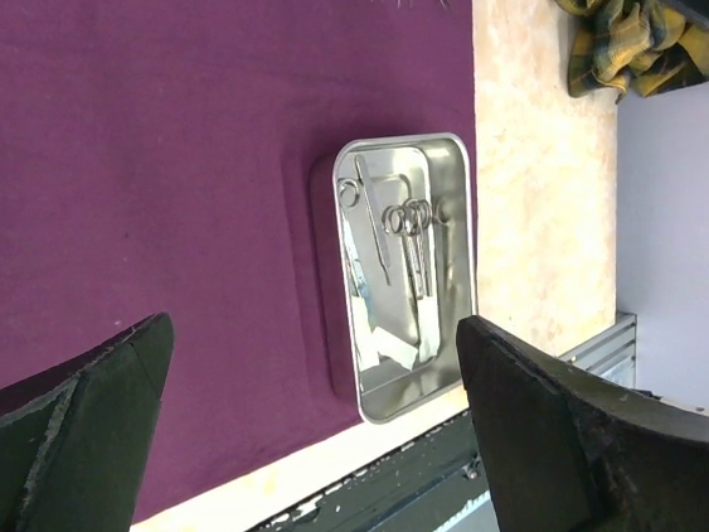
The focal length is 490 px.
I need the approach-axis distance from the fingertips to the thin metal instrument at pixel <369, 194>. 0.254 m.
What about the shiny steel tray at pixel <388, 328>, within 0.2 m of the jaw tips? No.
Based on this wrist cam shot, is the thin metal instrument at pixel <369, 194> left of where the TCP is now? No.
